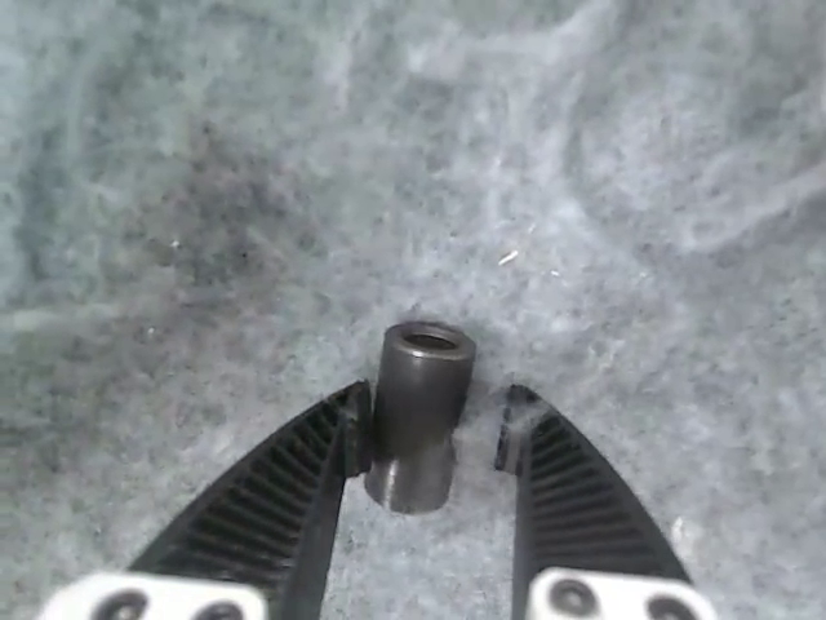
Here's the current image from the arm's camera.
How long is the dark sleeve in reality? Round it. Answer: It's 4 centimetres long.
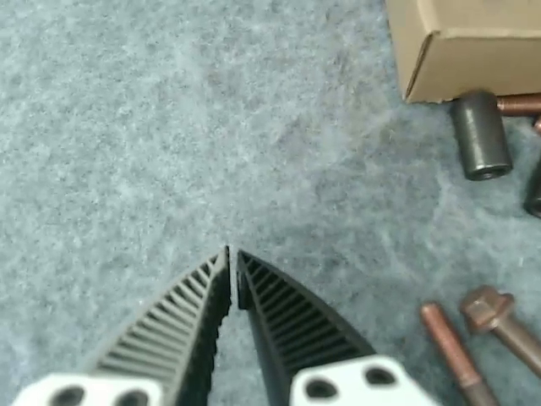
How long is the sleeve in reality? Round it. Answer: It's 4 centimetres long.
